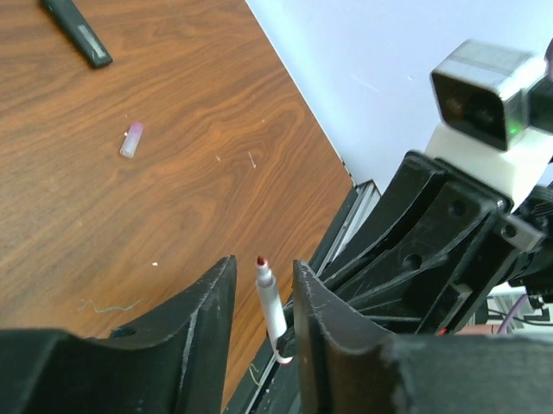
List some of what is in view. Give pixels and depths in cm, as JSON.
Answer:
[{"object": "black marker", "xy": [78, 33], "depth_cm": 33.0}]

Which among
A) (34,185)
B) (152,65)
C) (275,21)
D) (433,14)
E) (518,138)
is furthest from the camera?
(275,21)

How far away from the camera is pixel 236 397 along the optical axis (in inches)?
14.30

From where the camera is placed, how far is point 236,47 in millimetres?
531

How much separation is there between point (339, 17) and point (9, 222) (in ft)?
1.906

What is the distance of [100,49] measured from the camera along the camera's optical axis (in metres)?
0.342

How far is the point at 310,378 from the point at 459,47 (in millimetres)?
163

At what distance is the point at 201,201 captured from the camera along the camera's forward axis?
1.314 ft

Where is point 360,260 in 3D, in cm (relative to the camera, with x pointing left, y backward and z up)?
(-4.2, -18.0, -2.7)

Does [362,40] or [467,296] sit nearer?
[467,296]

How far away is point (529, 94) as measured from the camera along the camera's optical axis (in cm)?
13.7

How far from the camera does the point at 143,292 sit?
32.1 centimetres

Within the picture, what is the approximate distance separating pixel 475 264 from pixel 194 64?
1.381ft

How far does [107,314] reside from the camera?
29.2cm

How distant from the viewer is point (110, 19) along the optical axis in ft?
1.234

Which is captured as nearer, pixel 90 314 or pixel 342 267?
pixel 342 267

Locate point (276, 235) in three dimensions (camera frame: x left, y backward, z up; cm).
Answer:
(0.7, -48.2, -3.7)

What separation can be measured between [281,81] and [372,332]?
588mm
